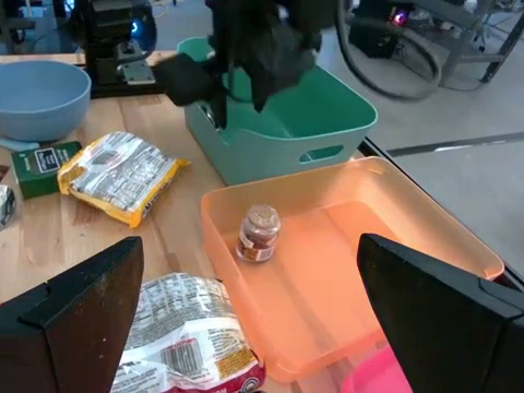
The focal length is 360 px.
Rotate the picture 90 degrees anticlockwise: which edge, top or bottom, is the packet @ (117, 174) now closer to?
bottom

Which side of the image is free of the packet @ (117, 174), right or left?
right

